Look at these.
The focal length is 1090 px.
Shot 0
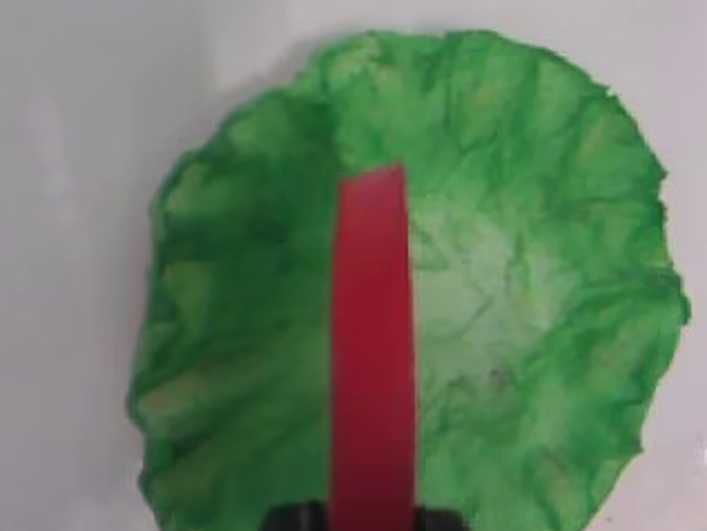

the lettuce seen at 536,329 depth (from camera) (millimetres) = 223
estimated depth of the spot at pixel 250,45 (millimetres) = 210
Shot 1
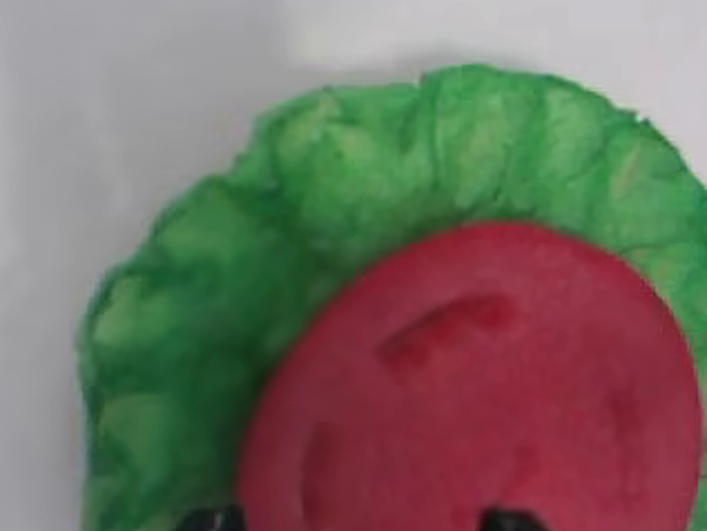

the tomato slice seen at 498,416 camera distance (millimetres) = 164
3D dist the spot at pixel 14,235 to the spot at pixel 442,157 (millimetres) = 66
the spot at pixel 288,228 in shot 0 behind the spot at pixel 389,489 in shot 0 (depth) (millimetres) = 91
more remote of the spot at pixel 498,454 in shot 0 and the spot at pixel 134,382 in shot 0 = spot at pixel 498,454 in shot 0
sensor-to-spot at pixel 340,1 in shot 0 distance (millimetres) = 215
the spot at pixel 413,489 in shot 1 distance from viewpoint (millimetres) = 161
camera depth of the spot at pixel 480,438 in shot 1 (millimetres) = 163
